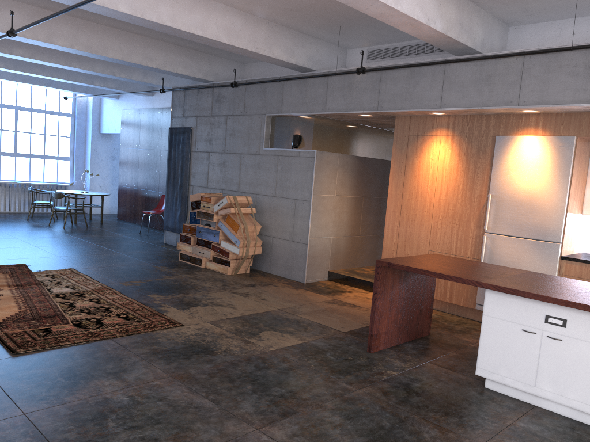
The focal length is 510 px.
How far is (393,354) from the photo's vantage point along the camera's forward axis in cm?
520

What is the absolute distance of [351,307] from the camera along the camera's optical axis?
6991 millimetres

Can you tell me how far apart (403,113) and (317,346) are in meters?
3.62

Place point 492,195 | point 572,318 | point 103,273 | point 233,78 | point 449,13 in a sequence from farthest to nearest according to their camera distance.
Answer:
point 233,78 → point 103,273 → point 492,195 → point 449,13 → point 572,318

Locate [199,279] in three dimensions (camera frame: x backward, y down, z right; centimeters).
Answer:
(-791, 73, -182)

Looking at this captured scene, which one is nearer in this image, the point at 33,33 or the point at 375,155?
the point at 33,33

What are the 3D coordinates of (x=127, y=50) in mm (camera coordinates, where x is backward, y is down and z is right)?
(-8965, -3198, -3336)

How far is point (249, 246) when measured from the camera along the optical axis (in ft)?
27.4

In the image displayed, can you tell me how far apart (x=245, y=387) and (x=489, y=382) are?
2.14 metres

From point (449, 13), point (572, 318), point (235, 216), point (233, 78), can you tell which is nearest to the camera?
point (572, 318)

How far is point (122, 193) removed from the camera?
1470 centimetres

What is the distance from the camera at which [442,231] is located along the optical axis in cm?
708

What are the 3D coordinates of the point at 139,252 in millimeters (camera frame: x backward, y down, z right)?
(-9755, 398, -3395)

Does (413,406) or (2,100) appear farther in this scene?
(2,100)

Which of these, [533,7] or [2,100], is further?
[2,100]

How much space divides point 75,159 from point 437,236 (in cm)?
1270

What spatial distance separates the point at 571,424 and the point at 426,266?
1.78 metres

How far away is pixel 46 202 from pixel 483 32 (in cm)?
1179

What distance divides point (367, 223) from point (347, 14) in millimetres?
3665

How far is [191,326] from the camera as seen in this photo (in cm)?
556

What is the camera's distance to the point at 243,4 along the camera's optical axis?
6.92m

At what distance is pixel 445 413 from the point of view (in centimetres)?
395

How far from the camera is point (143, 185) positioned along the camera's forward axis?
45.5ft
